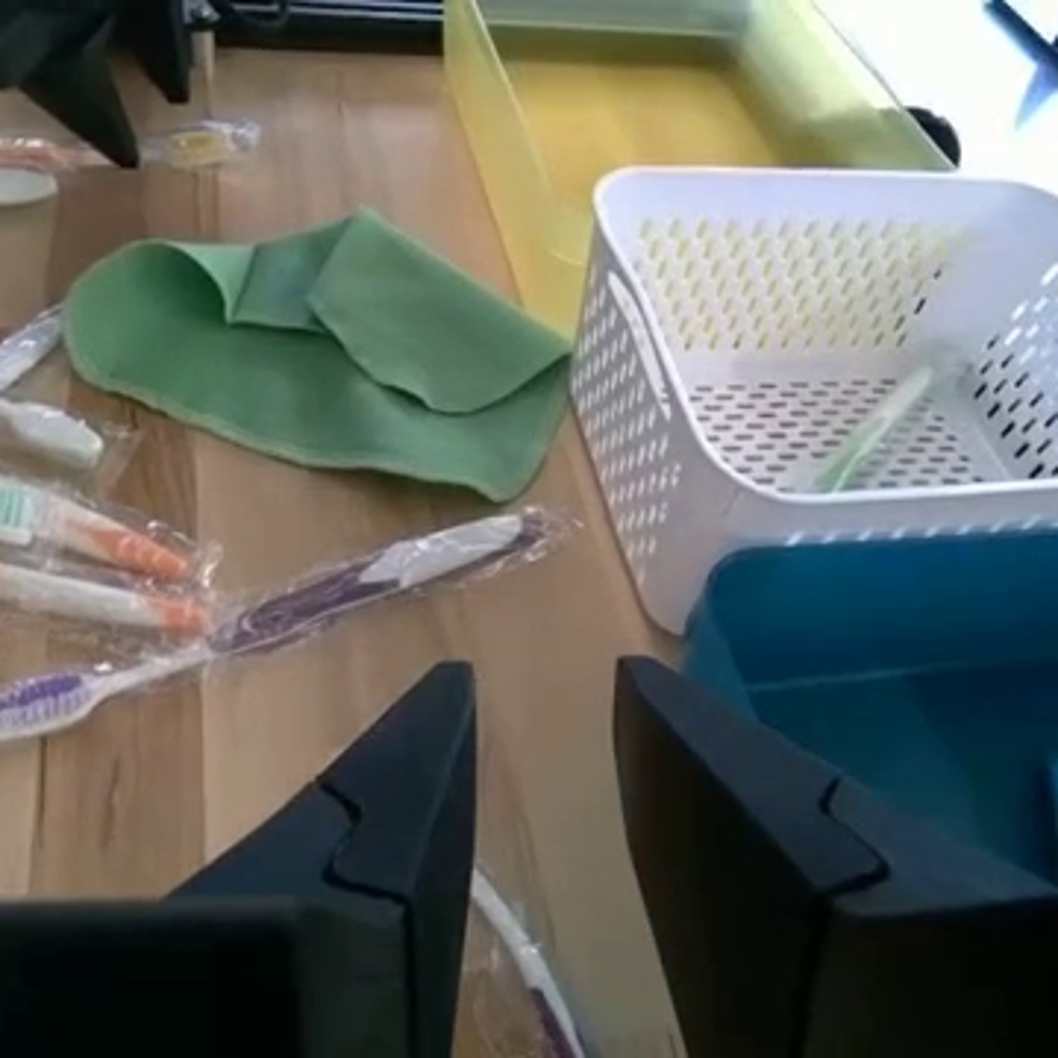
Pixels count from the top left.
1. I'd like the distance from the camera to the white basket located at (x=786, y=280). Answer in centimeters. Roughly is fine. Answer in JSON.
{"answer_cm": 37}
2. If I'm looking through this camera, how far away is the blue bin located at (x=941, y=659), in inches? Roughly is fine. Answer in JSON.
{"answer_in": 12}
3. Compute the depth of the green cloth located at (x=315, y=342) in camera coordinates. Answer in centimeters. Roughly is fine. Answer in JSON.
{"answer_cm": 36}
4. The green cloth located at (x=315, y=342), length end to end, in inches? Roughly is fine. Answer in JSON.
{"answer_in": 7}
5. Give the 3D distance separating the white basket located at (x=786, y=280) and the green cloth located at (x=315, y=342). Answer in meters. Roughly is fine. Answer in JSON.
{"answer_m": 0.18}
